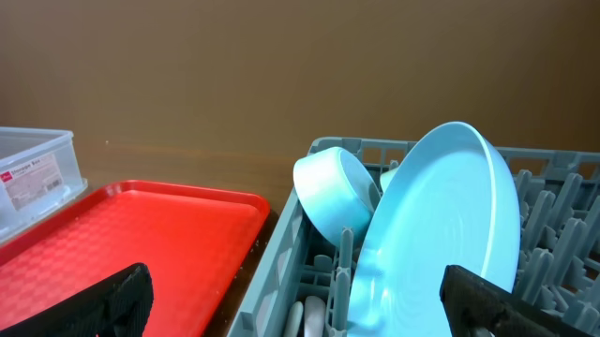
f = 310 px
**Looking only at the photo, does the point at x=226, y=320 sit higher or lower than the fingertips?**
lower

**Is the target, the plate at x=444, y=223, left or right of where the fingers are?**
right

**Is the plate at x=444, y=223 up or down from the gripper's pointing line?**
down

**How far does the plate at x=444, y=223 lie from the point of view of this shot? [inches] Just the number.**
8.9

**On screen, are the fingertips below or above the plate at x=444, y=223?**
below

